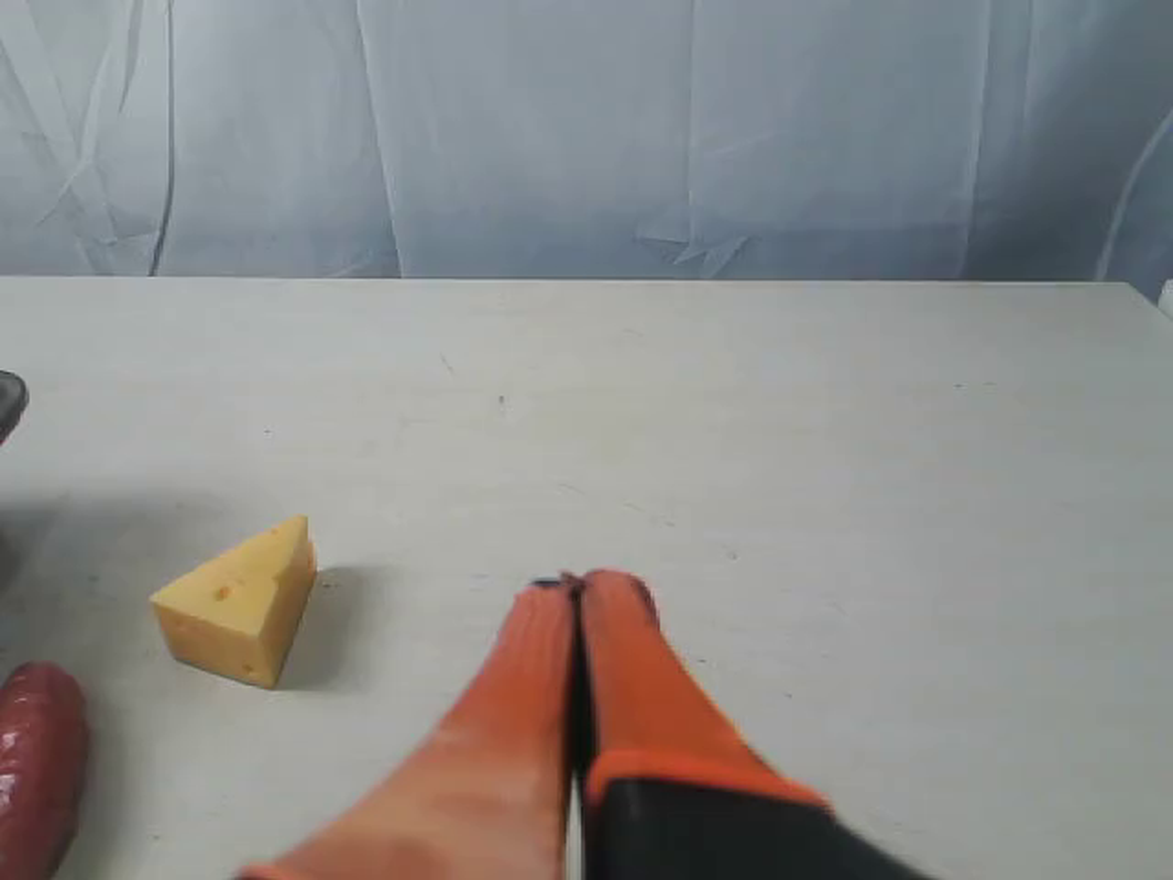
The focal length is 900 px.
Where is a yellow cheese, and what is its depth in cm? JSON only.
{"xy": [235, 600], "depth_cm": 35.2}
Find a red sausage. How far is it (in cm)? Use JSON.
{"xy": [35, 770], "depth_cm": 29.5}
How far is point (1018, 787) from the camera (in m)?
0.316
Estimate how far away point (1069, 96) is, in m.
0.698
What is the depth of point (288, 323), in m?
0.638
